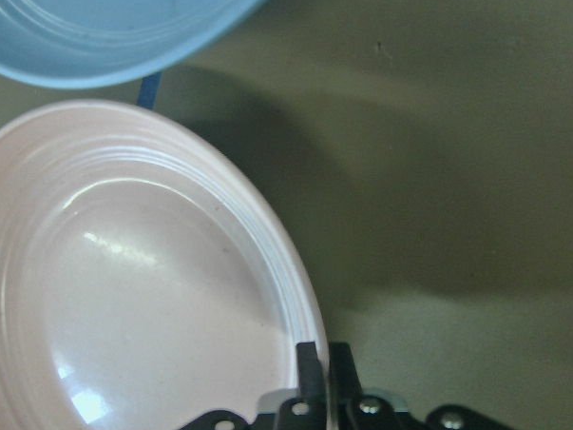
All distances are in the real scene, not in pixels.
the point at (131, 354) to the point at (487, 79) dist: 19.3 cm.
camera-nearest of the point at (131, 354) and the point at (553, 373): The point at (553, 373).
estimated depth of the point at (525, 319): 17.0 cm.
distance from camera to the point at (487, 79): 17.2 cm.
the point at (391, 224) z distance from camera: 18.5 cm.
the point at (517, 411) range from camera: 17.1 cm.
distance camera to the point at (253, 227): 16.9 cm.
